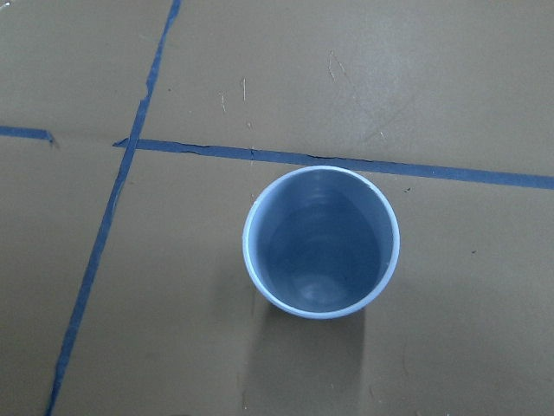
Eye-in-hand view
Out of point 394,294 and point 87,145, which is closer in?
That's point 394,294.
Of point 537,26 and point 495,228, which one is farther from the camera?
I think point 537,26.
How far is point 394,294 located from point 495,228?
Estimated: 3.5 in.
